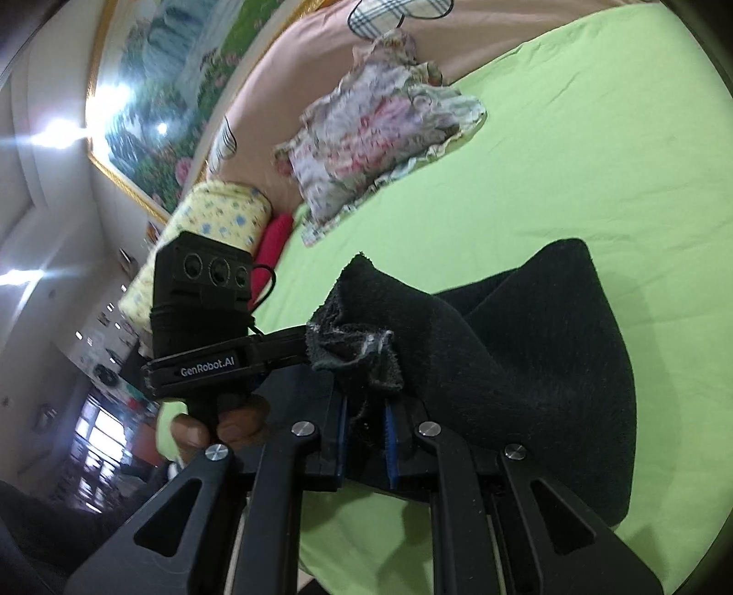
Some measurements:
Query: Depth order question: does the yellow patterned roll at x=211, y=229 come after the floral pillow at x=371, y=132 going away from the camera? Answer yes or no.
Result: yes
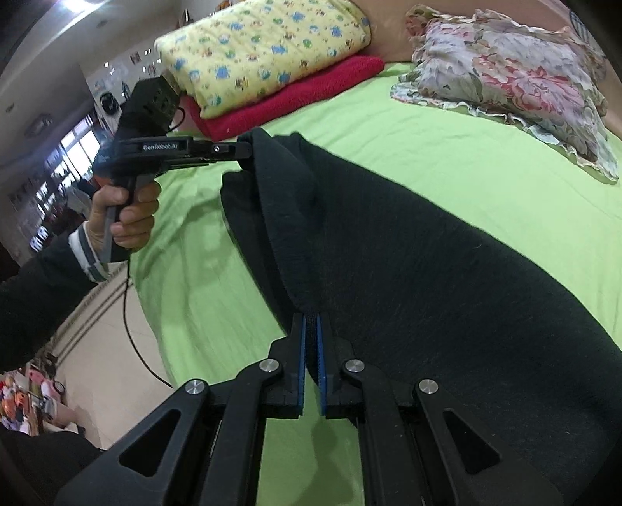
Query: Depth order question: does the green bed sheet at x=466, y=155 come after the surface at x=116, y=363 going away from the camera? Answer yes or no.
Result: no
